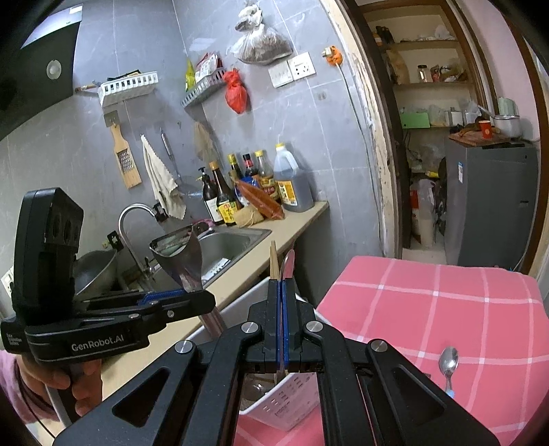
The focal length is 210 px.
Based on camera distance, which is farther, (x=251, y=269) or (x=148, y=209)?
(x=148, y=209)

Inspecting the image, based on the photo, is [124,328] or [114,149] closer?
[124,328]

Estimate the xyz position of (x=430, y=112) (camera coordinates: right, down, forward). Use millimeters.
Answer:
(1275, -980, 1178)

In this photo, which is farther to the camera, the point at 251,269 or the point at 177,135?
the point at 177,135

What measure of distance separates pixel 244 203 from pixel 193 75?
0.648 metres

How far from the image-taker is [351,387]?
0.147ft

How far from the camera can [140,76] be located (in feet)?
1.744

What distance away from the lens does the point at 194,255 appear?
150 millimetres

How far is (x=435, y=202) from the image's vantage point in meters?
1.233

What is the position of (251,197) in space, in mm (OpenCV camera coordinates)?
(-82, -114, 703)

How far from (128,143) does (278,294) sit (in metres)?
0.904

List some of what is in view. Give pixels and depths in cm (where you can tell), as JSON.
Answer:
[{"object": "white holder", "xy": [285, 405], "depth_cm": 15.0}, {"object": "utensil", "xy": [287, 264], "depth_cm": 12.3}, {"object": "pink checked tablecloth", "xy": [429, 309], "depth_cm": 24.8}, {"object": "small spoon", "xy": [448, 360]}]

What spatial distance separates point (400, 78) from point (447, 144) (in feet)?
2.619

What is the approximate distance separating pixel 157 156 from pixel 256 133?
41.2 cm

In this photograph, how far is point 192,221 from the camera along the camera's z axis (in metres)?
0.935

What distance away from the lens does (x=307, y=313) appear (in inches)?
3.49

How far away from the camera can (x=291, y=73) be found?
1.865 ft

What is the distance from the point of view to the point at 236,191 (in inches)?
31.99
